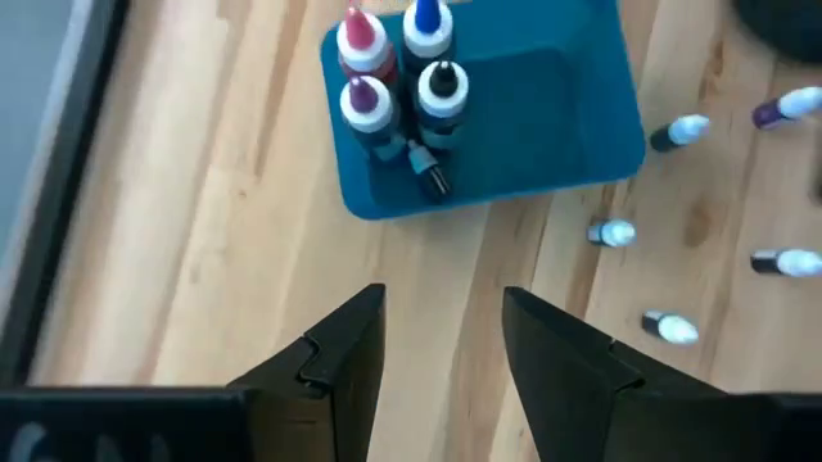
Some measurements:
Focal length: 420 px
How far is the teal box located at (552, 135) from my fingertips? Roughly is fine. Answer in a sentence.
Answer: The gap between the jaw tips and the teal box is about 24 centimeters.
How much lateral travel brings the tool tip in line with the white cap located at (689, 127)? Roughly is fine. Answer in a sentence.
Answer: The lateral offset of the white cap located at (689, 127) from the gripper fingertips is 17 centimeters right.
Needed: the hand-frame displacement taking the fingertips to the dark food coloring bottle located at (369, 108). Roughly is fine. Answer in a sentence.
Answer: To land the fingertips on the dark food coloring bottle located at (369, 108), translate the gripper 3 centimeters left, 4 centimeters up and 14 centimeters forward.
